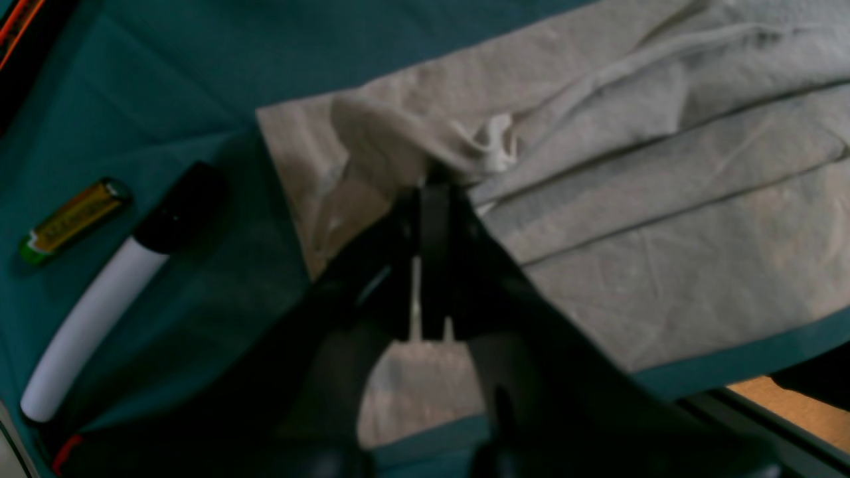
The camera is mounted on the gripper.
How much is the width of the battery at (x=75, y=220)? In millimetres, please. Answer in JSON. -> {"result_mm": 14}
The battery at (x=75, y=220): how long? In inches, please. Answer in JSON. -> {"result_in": 2.0}
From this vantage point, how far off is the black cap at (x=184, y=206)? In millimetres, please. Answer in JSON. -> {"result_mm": 152}
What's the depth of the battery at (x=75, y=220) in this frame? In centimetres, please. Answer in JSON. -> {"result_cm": 14.6}
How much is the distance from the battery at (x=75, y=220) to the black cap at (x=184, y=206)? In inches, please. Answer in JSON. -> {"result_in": 1.7}
